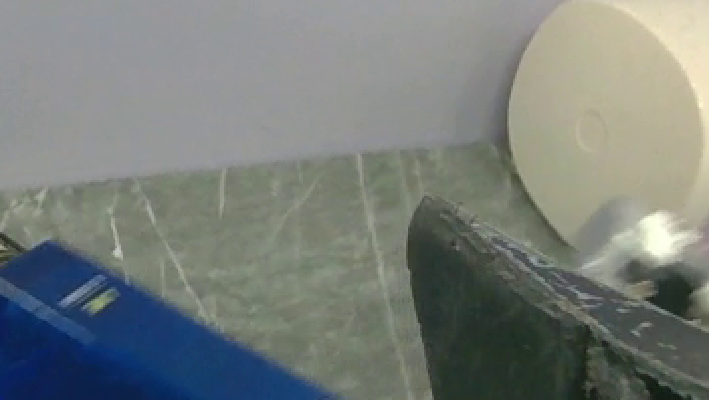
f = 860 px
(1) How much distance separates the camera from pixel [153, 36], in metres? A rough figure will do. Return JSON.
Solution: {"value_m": 0.72}
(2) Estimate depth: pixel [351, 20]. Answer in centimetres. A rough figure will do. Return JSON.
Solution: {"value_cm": 79}
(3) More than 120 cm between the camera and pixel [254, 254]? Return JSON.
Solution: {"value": false}
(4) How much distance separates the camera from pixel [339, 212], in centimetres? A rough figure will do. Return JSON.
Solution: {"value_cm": 86}
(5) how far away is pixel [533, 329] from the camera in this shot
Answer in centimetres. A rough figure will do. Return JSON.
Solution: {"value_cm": 11}
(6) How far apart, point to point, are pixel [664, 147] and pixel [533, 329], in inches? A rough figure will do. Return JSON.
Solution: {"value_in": 27}
